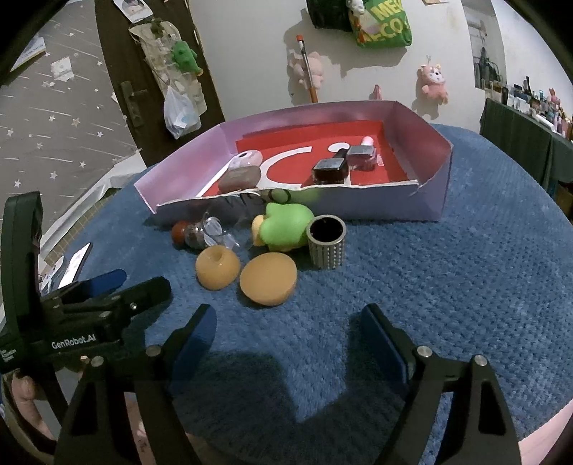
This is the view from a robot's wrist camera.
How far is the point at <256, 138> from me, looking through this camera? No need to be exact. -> 0.34 m
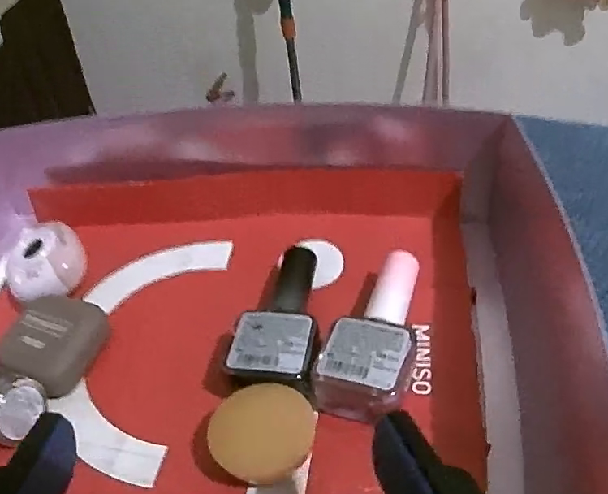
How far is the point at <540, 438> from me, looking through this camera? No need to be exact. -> 0.15 m
